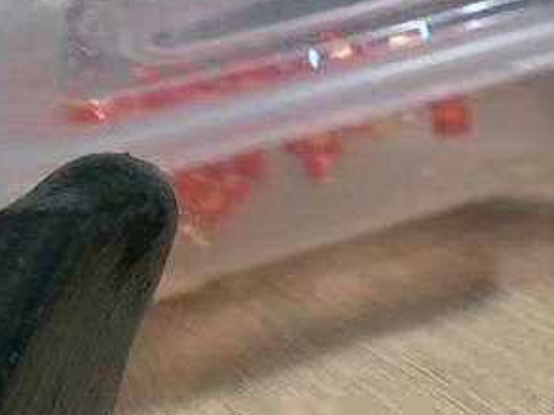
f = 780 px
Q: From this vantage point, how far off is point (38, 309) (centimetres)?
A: 6.5cm
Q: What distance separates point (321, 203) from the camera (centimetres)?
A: 21.3cm
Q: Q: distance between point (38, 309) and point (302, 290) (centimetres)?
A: 19.9cm
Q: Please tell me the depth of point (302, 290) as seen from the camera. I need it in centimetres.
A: 26.1cm
